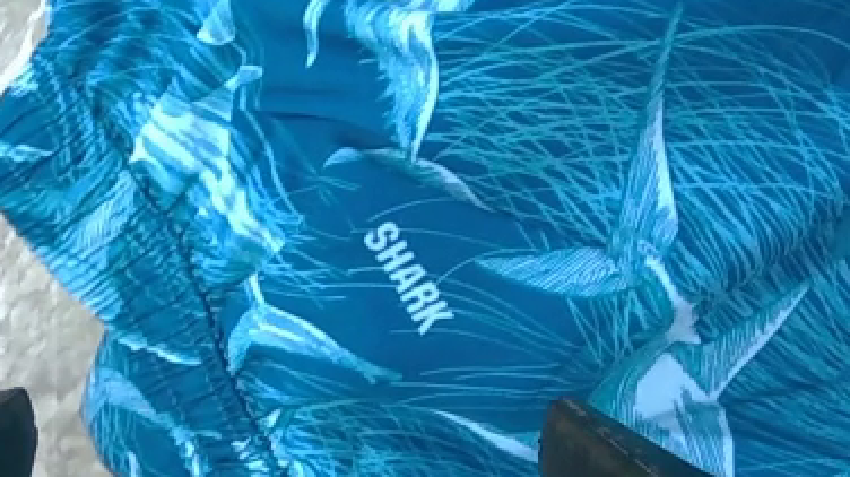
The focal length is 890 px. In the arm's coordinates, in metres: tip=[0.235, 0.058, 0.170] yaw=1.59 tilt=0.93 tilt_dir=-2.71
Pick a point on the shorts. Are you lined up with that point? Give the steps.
Shorts: pixel (478, 222)
Going straight down, the gripper lands at: (411, 375)
Gap right in the image ≈ 0.015 m
Gap up in the image ≈ 0.034 m
Image right, in the arm's axes = (cos(yaw), sin(yaw)) = (cos(1.59), sin(1.59)) = (-0.019, 1.000)
Image up, in the arm's axes = (-sin(yaw), cos(yaw)) = (-1.000, -0.019)
Move = gap right × image right + gap up × image up = 0.015 × (-0.019, 1.000) + 0.034 × (-1.000, -0.019) = (-0.034, 0.014) m
New position = tip + move = (0.235, 0.058) + (-0.034, 0.014) = (0.201, 0.072) m
Distance to move = √((-0.034)² + 0.014²) = 0.037 m
Lined up (within 0.02 m)? 0.037 ≥ 0.02, so no
